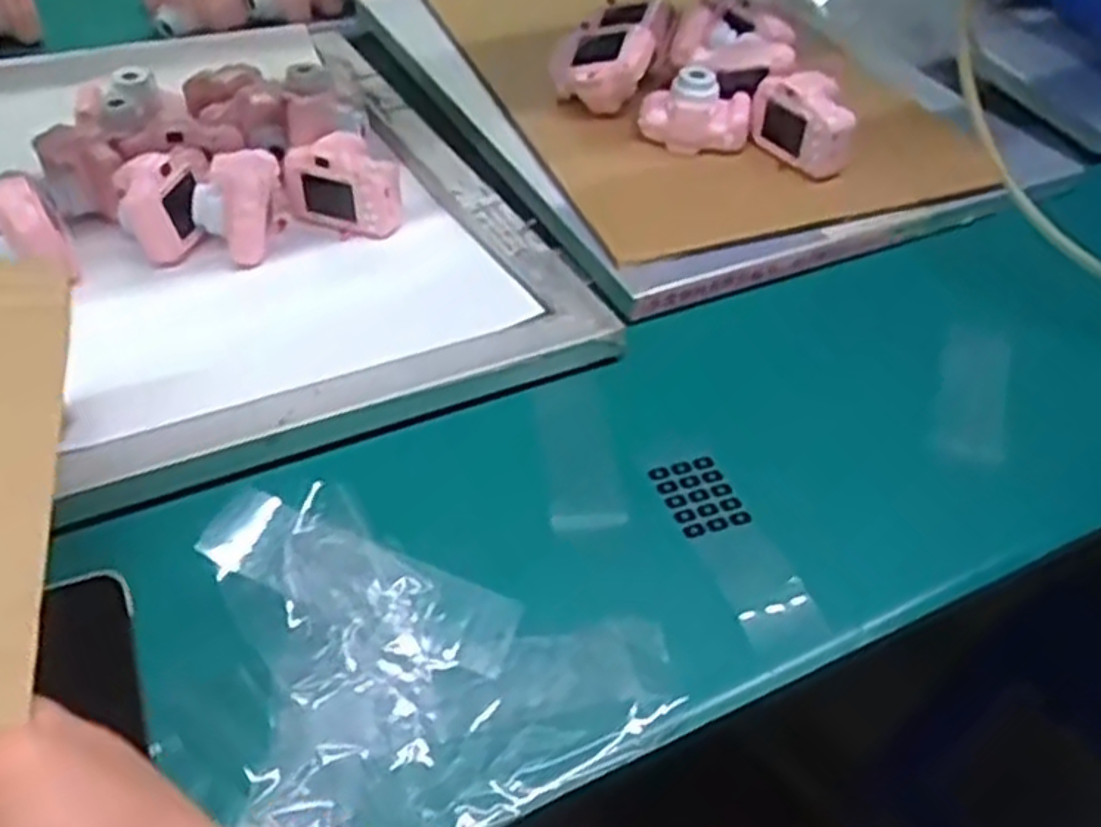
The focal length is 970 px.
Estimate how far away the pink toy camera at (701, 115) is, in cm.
74.0
